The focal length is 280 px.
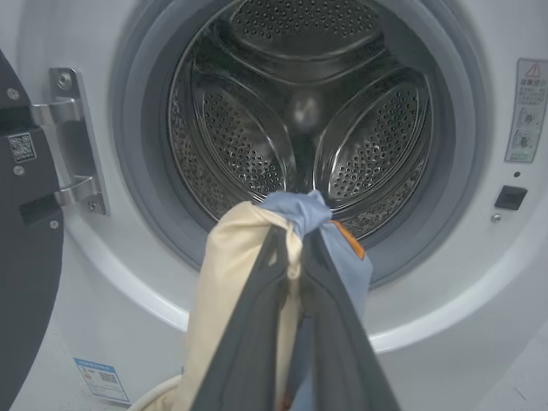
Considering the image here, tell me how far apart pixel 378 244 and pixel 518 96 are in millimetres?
195

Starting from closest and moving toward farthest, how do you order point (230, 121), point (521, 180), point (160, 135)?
point (521, 180)
point (160, 135)
point (230, 121)

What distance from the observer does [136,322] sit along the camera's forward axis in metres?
0.37

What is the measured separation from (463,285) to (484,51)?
0.770ft

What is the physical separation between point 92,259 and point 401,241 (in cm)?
34.2

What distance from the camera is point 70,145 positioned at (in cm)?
27.1

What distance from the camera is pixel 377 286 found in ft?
1.02

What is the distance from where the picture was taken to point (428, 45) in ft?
0.64

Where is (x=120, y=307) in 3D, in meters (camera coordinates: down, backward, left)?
(0.126, -0.362, 0.190)

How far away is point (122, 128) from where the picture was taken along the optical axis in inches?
10.41

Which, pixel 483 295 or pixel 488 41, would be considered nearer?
pixel 488 41

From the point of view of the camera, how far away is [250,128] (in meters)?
0.62

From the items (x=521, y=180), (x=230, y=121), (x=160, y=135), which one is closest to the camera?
(x=521, y=180)

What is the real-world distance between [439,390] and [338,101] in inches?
20.09

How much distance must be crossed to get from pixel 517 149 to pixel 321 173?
441mm

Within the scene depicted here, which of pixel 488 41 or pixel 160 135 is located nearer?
pixel 488 41

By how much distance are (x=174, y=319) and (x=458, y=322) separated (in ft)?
1.11

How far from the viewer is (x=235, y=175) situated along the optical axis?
0.68m

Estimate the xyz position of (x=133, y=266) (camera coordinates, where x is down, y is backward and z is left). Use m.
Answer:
(0.073, -0.349, 0.167)

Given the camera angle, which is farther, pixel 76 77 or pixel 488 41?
pixel 76 77

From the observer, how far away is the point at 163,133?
0.31 metres

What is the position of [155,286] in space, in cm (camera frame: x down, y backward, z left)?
(10.1, -36.1, 14.7)

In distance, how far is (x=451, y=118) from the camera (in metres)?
0.22
